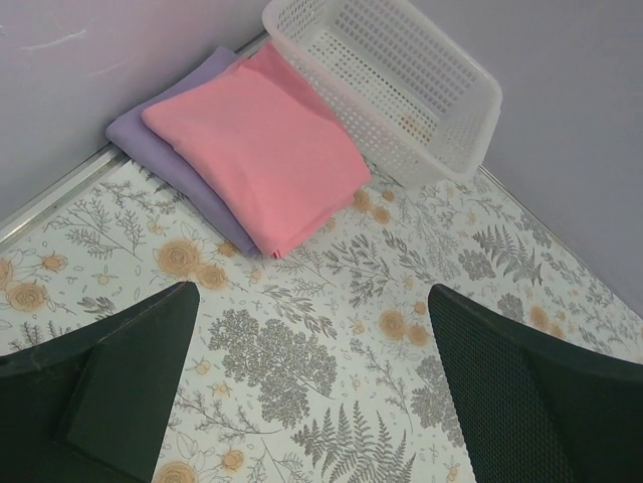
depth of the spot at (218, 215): 0.45 m
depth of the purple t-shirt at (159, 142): 0.45 m
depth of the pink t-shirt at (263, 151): 0.47 m
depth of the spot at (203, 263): 0.44 m
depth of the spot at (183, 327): 0.14 m
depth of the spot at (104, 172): 0.44 m
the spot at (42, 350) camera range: 0.08 m
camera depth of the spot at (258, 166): 0.46 m
